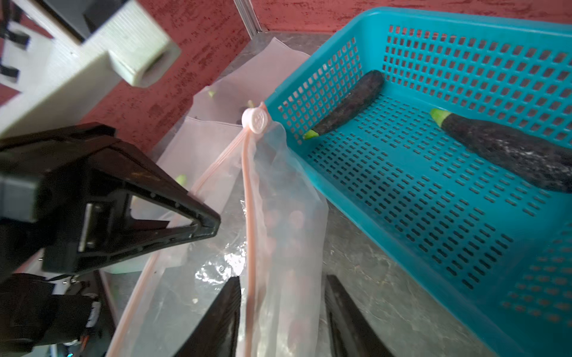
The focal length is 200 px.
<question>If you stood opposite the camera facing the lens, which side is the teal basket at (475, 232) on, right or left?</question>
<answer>left</answer>
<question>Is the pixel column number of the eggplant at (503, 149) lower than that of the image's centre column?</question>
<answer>no</answer>
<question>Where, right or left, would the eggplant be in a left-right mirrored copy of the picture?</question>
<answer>left</answer>
